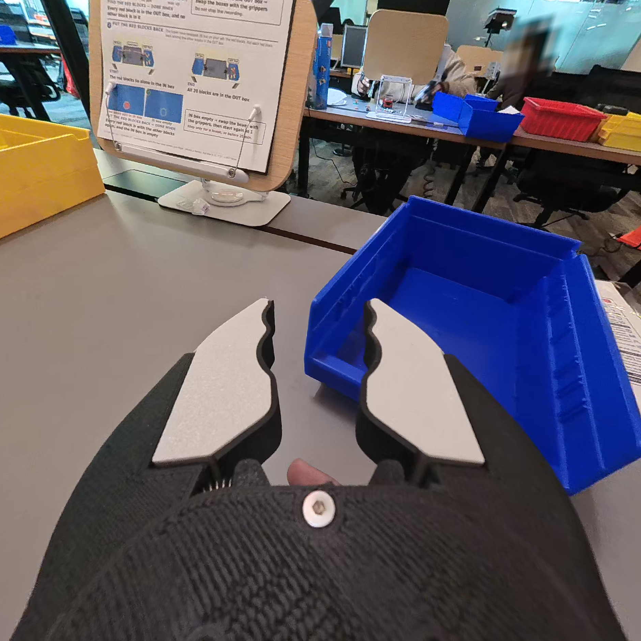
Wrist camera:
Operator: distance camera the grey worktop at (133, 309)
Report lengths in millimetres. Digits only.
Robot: 327
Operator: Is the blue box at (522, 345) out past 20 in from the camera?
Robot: No.
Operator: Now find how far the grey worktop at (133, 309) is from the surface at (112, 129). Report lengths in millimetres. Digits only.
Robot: 308
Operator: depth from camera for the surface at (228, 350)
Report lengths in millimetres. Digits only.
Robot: 93
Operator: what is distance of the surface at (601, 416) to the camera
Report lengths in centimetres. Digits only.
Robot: 18.7
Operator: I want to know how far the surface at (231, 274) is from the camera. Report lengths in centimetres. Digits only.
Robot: 39.0
